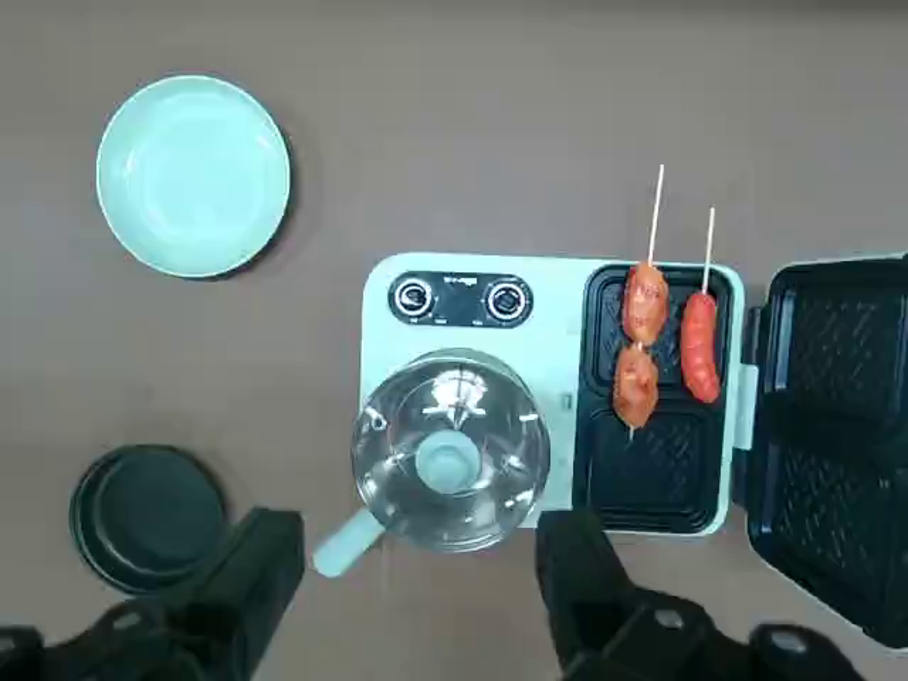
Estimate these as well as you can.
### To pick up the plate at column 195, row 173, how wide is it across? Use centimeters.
19.6 cm

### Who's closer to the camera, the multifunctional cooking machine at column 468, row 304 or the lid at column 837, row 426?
The lid

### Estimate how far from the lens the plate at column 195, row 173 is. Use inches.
22.0 in

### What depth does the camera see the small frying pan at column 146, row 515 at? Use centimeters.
58.7 cm

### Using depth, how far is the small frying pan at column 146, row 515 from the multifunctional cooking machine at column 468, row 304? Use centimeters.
41.8 cm

